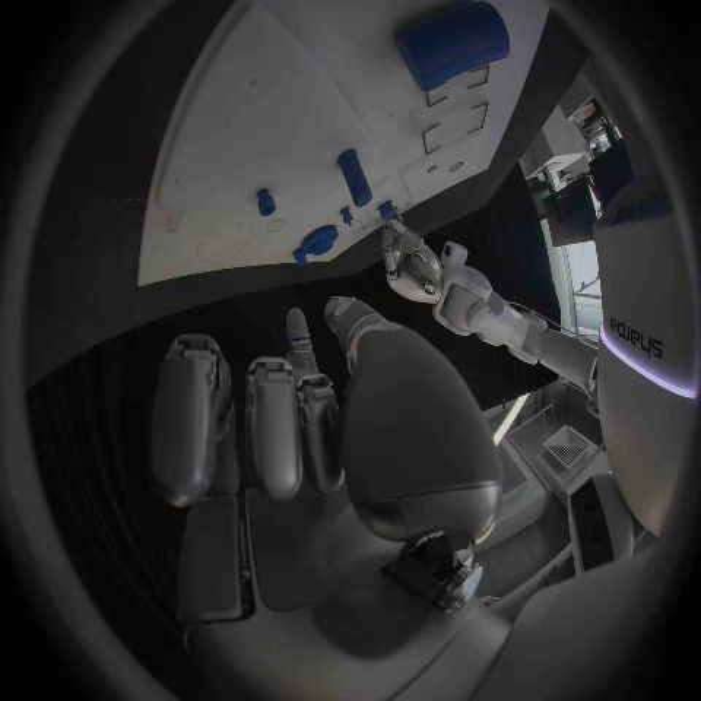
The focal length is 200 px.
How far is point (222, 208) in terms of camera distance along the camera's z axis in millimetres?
114

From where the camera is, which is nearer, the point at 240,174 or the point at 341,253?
the point at 240,174

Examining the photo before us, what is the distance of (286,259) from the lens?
12.32 inches

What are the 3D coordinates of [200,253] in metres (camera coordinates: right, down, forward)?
(-0.155, -0.083, 0.164)

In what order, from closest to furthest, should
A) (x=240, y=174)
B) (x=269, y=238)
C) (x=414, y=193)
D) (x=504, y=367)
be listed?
(x=240, y=174), (x=269, y=238), (x=414, y=193), (x=504, y=367)

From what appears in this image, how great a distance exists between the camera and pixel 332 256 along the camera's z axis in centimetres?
43.2

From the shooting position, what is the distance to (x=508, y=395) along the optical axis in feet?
3.612

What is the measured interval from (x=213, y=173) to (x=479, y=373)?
1.418 metres

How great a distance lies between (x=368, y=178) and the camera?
0.649ft

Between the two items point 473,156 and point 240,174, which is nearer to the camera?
point 240,174

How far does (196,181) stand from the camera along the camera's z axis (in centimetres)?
7.9

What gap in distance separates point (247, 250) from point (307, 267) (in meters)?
0.220

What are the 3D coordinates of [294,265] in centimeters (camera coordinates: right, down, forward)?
(-10.5, -13.7, 37.0)

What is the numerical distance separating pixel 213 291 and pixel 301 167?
23.8 centimetres

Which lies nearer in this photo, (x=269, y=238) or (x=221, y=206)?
(x=221, y=206)

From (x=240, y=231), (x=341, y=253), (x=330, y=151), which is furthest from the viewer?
(x=341, y=253)

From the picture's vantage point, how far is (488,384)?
1120 millimetres

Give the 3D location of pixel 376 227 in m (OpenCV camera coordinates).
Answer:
(0.062, -0.206, 0.375)

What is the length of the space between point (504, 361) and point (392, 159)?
4.476 feet

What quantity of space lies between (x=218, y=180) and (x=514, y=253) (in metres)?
1.419

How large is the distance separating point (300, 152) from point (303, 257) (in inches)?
7.83

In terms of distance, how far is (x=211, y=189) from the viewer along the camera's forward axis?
9.2 centimetres

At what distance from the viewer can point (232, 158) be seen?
82 mm
